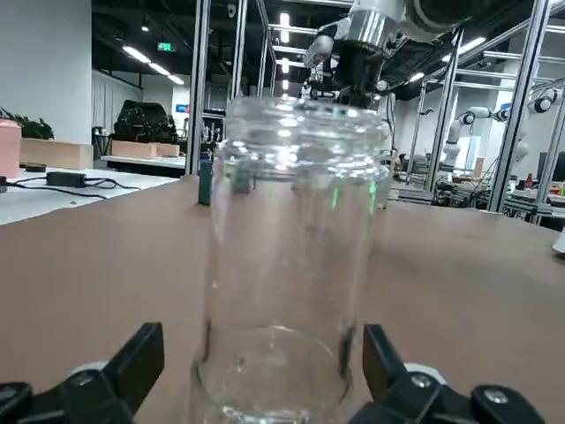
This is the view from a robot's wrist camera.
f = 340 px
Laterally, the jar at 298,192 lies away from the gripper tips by 1.3 cm to the right.
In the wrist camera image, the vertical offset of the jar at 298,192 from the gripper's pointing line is 6.5 cm up.
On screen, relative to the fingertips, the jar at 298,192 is higher.
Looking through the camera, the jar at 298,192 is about 9.7 cm away.
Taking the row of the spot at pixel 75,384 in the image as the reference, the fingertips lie above it.
